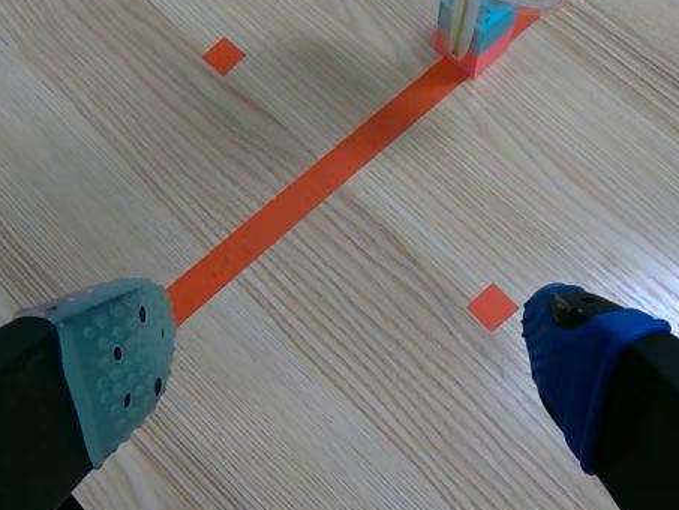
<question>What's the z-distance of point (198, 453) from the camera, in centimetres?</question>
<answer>28.7 centimetres.</answer>
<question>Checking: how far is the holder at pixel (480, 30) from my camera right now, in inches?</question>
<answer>12.4 inches.</answer>
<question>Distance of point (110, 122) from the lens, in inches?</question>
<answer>14.2 inches.</answer>
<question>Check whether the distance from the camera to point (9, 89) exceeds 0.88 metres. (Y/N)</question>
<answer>N.</answer>
